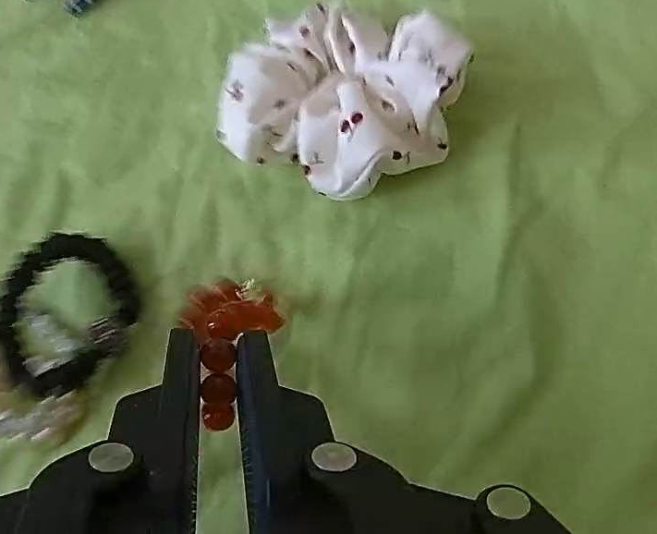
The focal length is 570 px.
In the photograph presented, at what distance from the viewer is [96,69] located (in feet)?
0.815

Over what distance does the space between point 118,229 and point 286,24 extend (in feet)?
0.333

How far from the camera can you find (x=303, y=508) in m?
0.079

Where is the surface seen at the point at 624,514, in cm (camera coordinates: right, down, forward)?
(8.1, 6.6, 12.7)

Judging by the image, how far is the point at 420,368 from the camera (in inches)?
6.28

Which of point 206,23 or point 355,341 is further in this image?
point 206,23

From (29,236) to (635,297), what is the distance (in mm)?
221

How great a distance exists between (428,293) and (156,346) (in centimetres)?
8.8

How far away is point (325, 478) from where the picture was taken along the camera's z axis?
82 mm

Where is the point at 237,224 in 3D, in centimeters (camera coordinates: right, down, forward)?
(-3.2, -1.5, 19.6)

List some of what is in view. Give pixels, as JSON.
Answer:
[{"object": "red bead bracelet", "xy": [234, 309]}]

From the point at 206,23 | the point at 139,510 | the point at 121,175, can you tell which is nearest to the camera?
the point at 139,510

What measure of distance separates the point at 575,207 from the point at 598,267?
0.072 ft

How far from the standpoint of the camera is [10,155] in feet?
0.749

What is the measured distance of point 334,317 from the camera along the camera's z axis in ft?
0.568

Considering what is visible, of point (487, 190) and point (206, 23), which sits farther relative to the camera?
point (206, 23)

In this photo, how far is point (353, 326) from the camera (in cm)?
17.0

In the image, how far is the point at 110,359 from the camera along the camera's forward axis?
0.581ft
